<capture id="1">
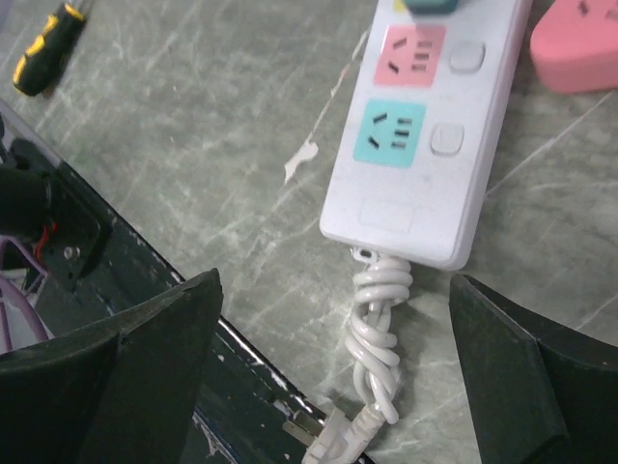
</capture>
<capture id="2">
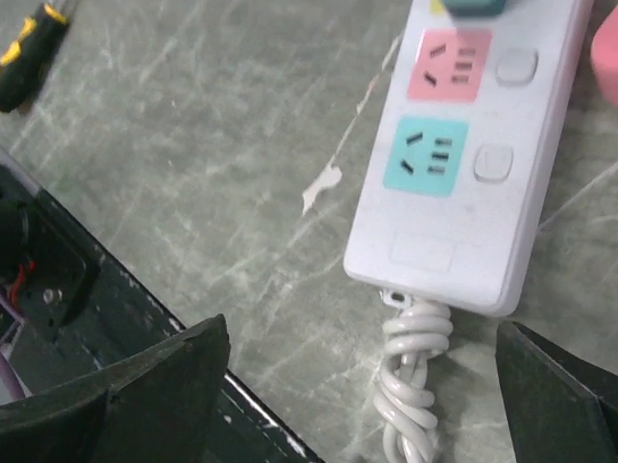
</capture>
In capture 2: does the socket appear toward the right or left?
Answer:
right
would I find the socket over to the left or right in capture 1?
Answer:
right
